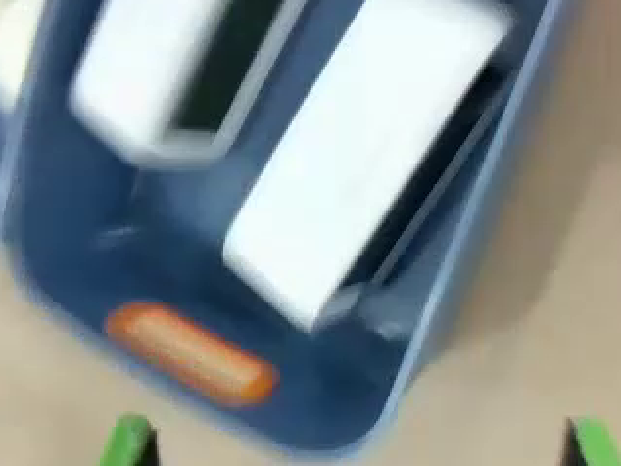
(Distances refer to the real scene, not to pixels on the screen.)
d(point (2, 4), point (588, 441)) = 14 in
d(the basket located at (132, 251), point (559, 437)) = 10 in
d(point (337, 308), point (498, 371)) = 4 in
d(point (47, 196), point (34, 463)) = 10 in
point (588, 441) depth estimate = 5 in
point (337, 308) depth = 11 in
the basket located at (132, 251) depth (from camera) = 15 in
